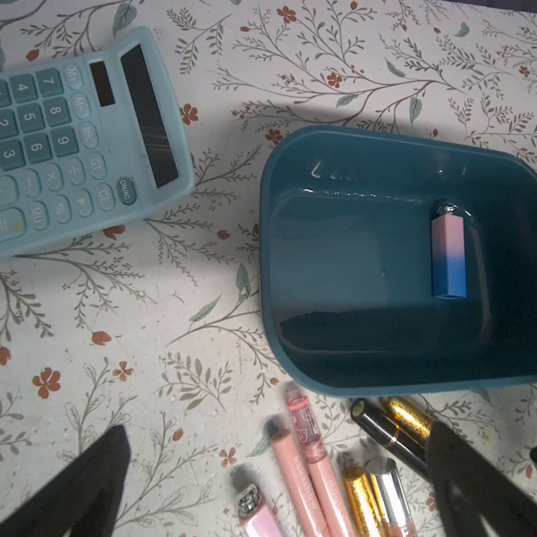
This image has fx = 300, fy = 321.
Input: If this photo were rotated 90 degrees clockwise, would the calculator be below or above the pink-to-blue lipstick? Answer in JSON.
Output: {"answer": "above"}
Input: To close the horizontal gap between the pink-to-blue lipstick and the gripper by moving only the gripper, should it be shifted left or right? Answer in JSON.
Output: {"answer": "right"}
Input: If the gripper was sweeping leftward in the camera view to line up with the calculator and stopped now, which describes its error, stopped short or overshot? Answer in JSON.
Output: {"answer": "stopped short"}
